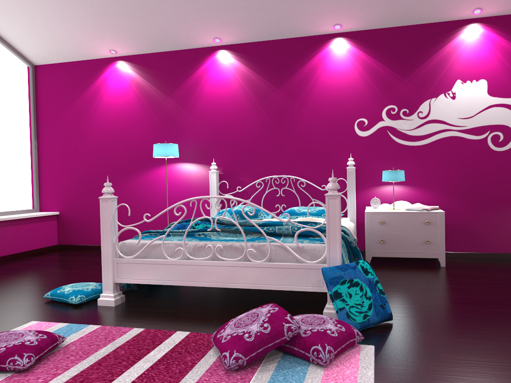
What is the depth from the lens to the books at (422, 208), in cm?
445.6
